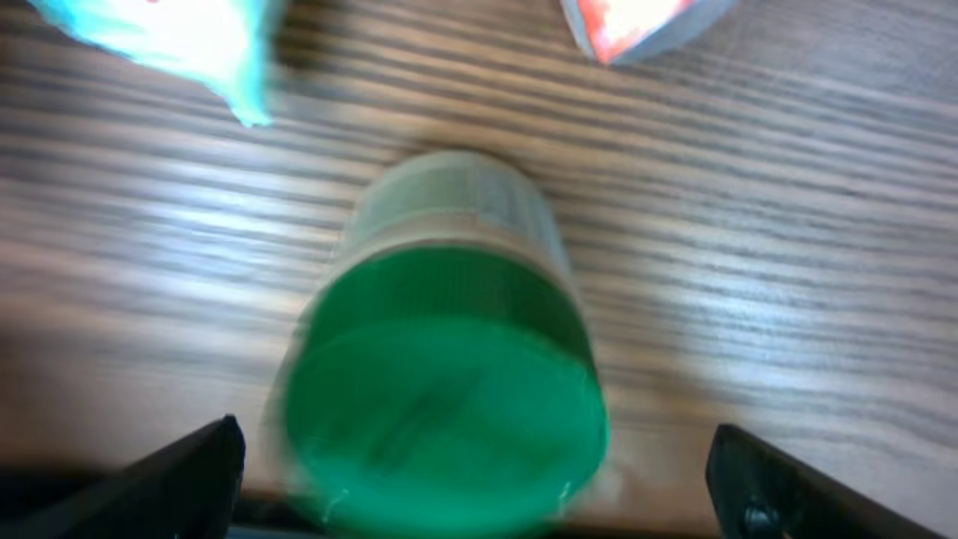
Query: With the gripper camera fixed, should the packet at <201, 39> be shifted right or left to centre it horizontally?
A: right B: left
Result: A
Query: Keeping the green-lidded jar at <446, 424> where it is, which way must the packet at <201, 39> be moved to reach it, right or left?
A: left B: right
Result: B
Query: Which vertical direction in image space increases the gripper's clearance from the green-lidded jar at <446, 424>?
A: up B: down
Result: B
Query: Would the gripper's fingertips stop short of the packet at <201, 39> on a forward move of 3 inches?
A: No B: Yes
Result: A
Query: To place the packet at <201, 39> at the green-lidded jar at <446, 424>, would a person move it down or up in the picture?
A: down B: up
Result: A
